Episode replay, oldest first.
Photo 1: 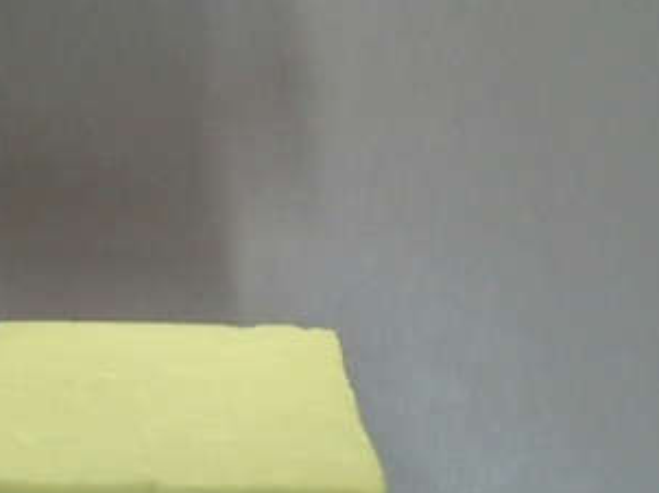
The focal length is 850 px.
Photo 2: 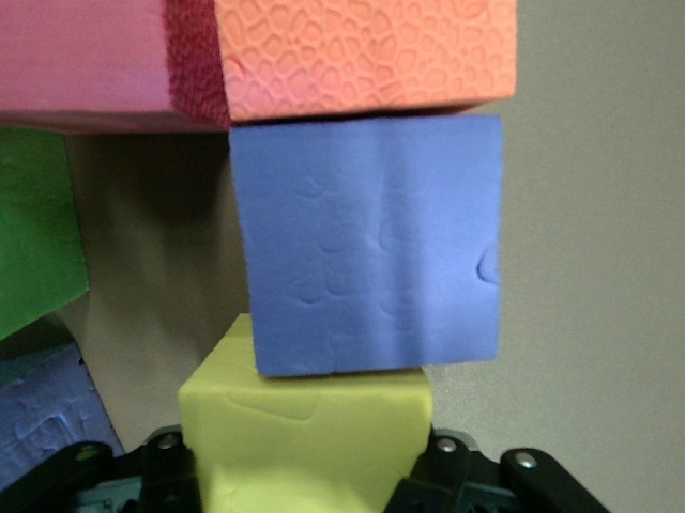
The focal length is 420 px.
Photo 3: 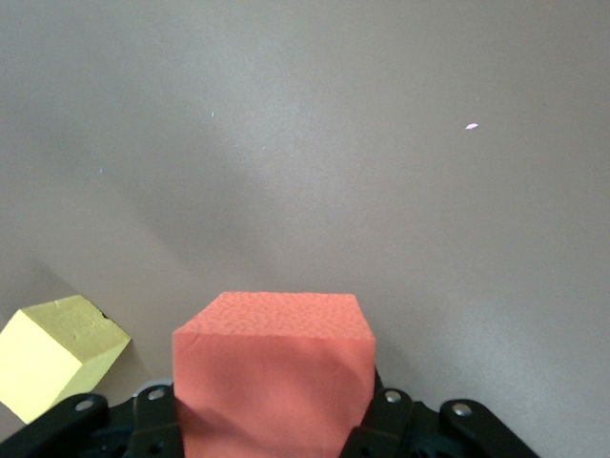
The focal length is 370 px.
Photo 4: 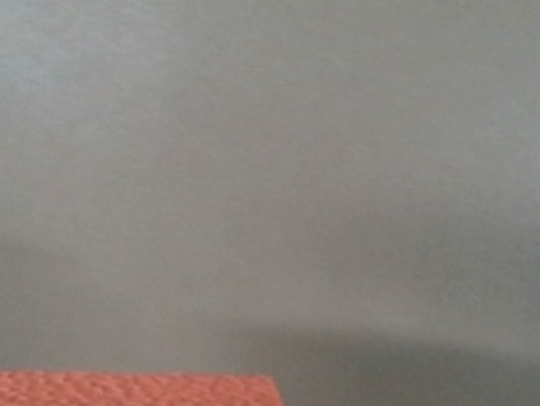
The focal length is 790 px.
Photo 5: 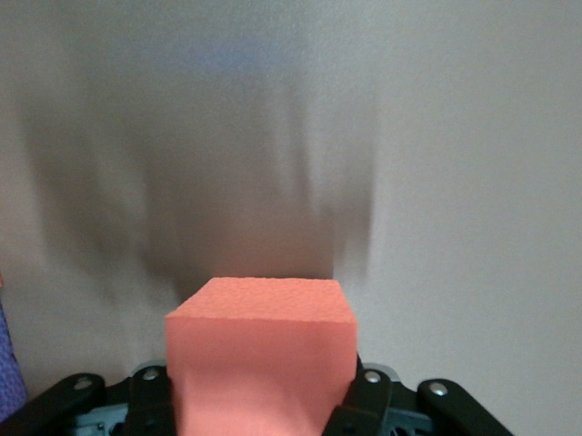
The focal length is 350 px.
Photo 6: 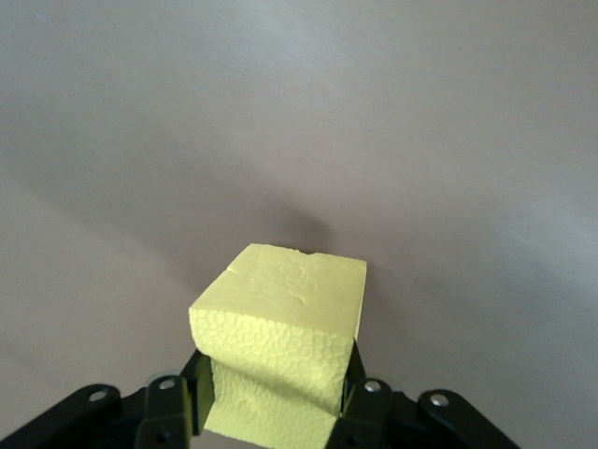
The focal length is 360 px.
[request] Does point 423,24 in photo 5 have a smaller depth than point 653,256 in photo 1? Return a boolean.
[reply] true
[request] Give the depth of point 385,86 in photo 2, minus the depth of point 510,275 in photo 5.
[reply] -95 mm
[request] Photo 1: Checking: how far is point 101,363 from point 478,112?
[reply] 146 mm
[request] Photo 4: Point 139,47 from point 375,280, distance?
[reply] 124 mm
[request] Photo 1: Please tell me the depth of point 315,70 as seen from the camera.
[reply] 238 mm
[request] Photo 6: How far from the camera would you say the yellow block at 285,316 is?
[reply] 123 mm
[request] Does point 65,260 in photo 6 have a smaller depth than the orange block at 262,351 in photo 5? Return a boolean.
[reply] false
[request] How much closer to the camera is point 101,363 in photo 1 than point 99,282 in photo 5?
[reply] 22 mm
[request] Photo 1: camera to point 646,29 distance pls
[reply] 245 mm
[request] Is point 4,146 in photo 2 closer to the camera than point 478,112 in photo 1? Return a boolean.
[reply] true
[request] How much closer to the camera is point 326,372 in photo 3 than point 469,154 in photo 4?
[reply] 189 mm
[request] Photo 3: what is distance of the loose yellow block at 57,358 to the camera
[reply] 253 mm
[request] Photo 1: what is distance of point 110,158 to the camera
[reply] 237 mm
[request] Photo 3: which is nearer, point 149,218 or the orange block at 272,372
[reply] the orange block at 272,372
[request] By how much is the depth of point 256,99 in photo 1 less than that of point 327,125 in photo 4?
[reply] 58 mm
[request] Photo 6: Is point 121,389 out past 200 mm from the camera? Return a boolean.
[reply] true
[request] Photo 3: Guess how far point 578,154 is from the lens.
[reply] 285 mm
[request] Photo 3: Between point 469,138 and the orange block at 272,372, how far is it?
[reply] 256 mm
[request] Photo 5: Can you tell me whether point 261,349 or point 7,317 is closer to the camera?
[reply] point 261,349
